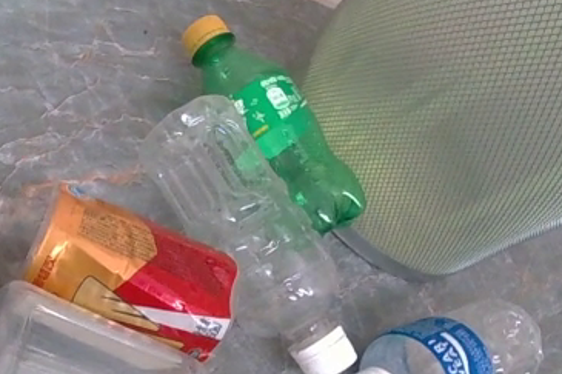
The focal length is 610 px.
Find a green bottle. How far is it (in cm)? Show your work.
Position in the image: (276, 120)
Edge pixels: (194, 20), (357, 217)
Apparent size = sqrt((357 - 194)^2 + (217 - 20)^2) = 256 px
Real size ≈ 16.3 cm
Distance = focal length * real size / apparent size = 610 * 16.3 / 256 = 38.8 cm
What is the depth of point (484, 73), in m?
0.308
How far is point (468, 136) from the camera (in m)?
0.329
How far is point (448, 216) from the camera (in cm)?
37.3
